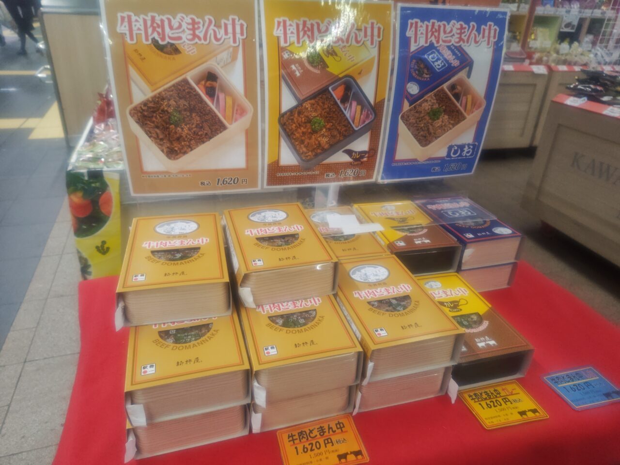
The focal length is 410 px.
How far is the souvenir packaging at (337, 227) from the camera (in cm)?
77.4
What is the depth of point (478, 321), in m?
0.643
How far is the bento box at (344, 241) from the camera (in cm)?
77.4
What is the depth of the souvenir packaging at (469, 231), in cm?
86.7
